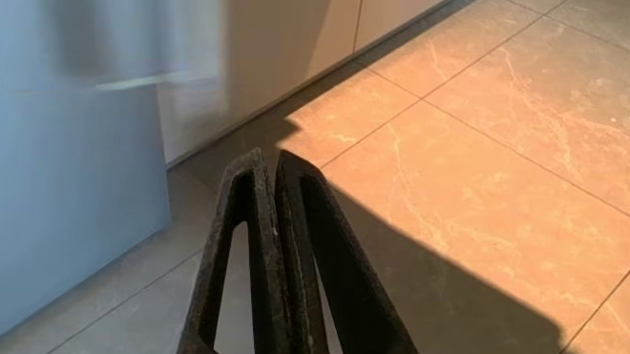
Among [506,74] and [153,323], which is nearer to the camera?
[153,323]

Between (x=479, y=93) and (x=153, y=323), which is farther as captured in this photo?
(x=479, y=93)

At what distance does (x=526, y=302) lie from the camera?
1196mm

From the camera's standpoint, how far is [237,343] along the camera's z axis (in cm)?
106.6

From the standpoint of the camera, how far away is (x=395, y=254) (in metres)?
1.249

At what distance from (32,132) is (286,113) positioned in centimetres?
76.2

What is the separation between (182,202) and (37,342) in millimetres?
408

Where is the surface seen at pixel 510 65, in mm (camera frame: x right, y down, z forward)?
(492, -290, 1705)

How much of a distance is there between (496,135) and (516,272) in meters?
0.389

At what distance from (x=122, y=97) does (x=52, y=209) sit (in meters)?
0.213

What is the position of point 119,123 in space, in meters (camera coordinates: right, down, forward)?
(-0.315, -0.087, 0.963)

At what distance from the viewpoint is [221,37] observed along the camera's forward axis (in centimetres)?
115.0

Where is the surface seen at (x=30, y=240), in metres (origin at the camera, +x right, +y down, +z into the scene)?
(-0.461, 0.102, 0.945)

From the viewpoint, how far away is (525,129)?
60.39 inches

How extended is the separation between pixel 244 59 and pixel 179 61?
175mm

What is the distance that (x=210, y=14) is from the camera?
3.578 ft

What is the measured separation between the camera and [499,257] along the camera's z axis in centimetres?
126.2

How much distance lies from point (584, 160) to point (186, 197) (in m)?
0.878

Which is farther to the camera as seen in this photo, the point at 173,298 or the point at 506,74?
the point at 506,74

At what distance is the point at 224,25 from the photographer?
113.7cm

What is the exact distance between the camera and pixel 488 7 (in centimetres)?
190.1
